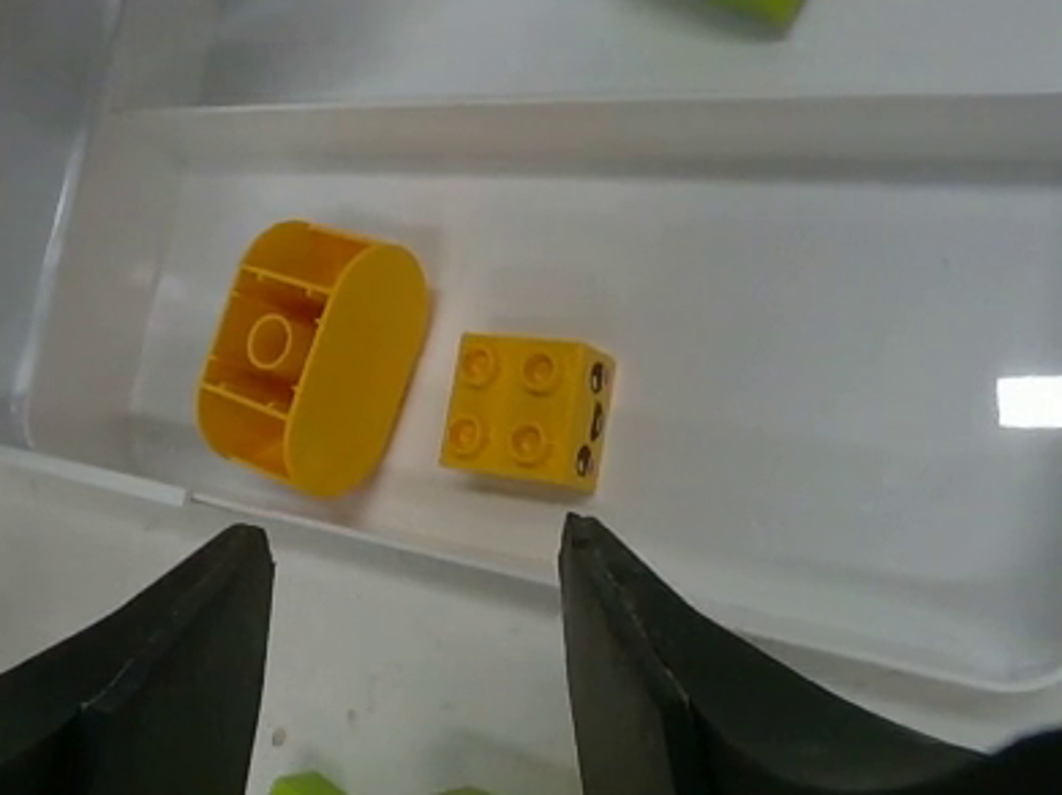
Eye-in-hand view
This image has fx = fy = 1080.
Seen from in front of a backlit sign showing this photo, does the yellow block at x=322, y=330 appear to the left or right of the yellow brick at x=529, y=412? left
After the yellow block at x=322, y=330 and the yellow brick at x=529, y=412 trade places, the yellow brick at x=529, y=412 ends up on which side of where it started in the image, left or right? left
